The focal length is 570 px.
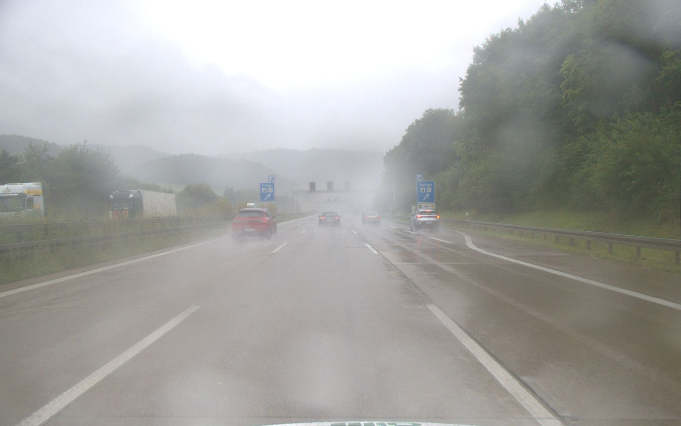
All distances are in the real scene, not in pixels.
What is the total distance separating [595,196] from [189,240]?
22.2 m

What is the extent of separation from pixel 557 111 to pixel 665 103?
51.5 feet

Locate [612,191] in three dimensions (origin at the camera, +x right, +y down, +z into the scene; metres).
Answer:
(13.14, -0.84, 28.25)

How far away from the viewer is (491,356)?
607 cm

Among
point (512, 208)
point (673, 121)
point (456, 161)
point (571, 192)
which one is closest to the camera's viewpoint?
point (673, 121)

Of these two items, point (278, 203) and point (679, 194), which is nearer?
point (679, 194)

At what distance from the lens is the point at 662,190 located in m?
25.0

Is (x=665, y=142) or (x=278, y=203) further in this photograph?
(x=278, y=203)

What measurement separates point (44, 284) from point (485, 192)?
4105 cm

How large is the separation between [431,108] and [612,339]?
234ft

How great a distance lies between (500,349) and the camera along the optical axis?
20.5 feet

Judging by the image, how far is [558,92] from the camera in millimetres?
48016

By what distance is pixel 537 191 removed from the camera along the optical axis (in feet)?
134

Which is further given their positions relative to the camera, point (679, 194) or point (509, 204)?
point (509, 204)

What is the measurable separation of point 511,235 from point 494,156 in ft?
56.6

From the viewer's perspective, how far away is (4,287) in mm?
11433

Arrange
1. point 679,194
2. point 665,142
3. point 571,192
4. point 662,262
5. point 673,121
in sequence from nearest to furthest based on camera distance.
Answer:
point 662,262, point 679,194, point 665,142, point 673,121, point 571,192

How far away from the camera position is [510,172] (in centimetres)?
4653

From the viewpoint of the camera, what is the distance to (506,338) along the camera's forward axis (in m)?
6.87

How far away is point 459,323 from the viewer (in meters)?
7.80

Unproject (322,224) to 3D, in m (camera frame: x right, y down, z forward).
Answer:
(-1.88, 1.17, 46.12)

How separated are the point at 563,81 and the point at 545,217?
468 inches

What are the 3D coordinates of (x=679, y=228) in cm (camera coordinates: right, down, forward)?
(1362, 73, 2343)
